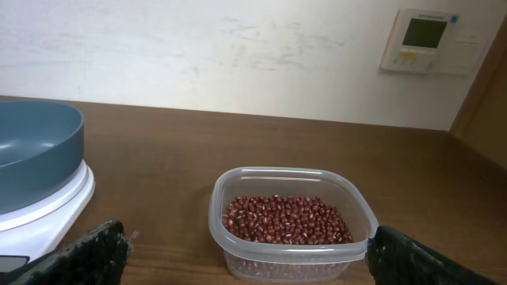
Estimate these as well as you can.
Of the two upright gridlines in a rule-of-thirds overlay, which one, left or right, is closer to the scale at (36, 225)? left
From the viewpoint of someone looking out from the camera, is the scale at (36, 225) on their left or right? left
